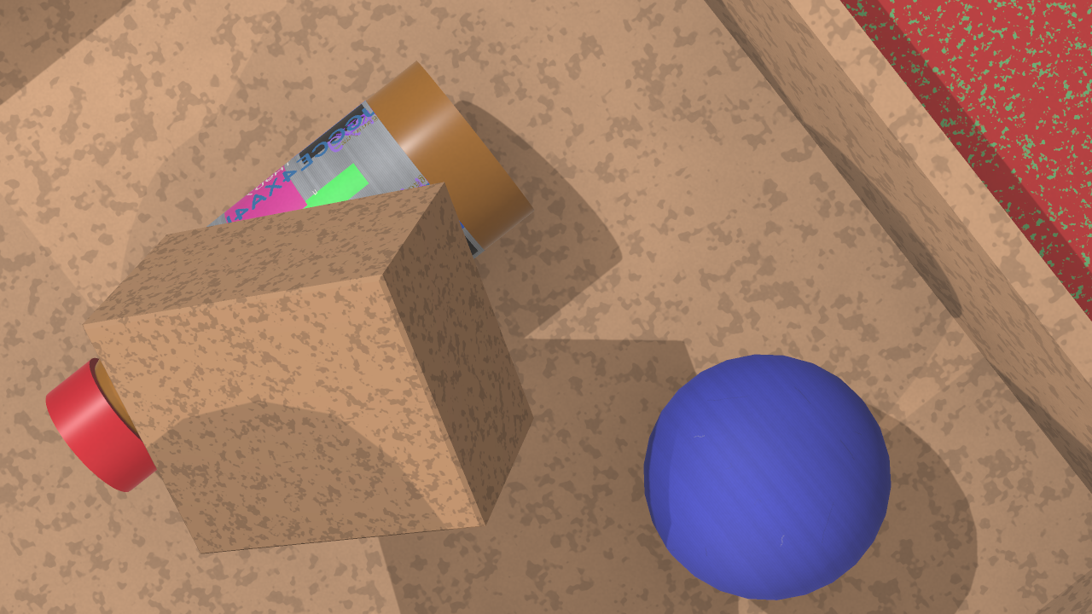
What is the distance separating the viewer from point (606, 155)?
39.0 centimetres

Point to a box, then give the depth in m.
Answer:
(318,373), 0.296 m

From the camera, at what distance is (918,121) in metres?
0.318

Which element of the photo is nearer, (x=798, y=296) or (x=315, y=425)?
(x=315, y=425)

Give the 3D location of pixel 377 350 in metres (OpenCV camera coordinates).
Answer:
(-0.031, 0.008, 0.289)

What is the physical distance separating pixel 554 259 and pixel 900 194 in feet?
0.290

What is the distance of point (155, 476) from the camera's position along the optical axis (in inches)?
15.42

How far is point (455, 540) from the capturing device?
15.43 inches

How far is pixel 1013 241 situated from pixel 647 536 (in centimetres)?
12.4

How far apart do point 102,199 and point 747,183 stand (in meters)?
0.161

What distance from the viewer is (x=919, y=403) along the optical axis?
0.391m

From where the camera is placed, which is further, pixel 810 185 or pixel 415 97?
pixel 810 185

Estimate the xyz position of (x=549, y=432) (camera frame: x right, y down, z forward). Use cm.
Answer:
(0.1, 3.2, 39.1)

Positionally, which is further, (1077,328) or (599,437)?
(599,437)

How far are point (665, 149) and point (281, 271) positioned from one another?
0.416 feet

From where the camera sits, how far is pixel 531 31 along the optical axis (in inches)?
15.32

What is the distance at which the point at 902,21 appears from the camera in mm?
392

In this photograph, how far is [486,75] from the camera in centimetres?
38.9
